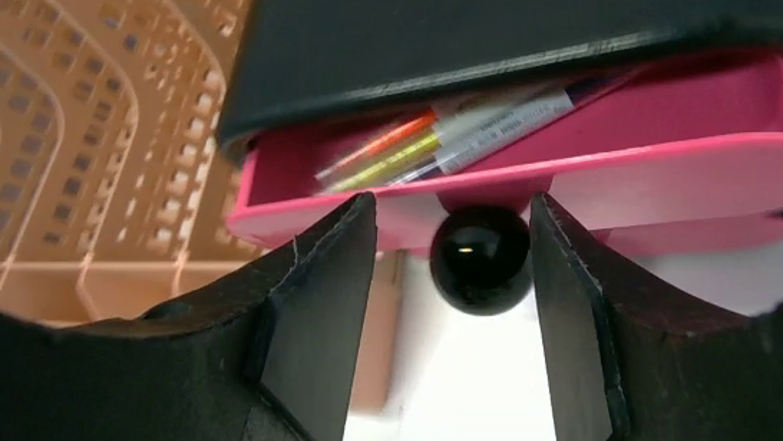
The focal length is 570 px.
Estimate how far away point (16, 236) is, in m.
0.416
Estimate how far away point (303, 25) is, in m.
0.180
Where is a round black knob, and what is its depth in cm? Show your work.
Location: (479, 249)
Endpoints: (481, 207), (481, 313)
Size in pixels = 313 - 207 = 106 px
Physical size: about 2.9 cm
Depth = focal length * physical size / size in pixels = 570 * 2.9 / 106 = 15.6 cm
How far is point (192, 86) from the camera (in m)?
0.414
